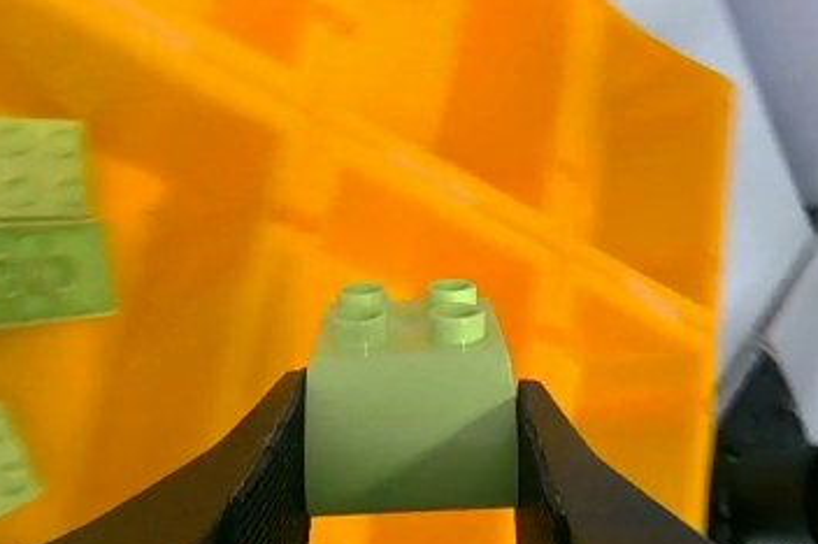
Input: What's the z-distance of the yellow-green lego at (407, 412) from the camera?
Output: 13.9 cm from the camera.
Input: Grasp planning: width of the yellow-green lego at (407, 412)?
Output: Something like 3.2 cm.
